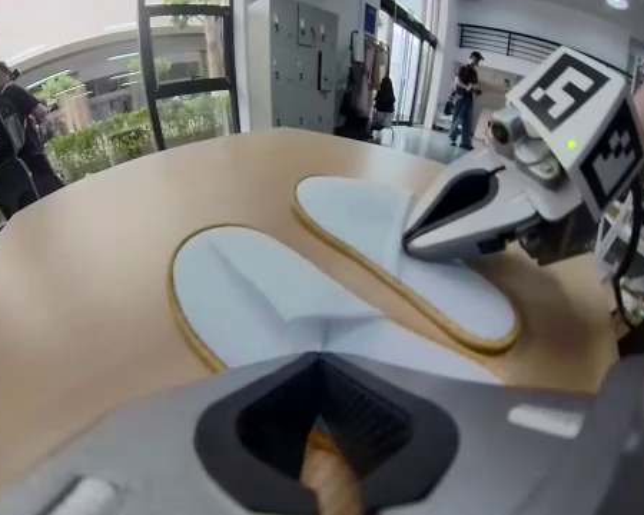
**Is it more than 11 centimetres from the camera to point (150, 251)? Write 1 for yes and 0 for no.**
1

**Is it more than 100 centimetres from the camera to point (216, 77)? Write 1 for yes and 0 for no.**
1

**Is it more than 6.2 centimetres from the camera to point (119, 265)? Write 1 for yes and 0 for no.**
1

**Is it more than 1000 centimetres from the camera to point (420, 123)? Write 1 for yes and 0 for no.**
0

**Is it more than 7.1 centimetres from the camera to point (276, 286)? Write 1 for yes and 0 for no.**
1

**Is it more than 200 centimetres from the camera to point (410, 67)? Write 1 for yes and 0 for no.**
1

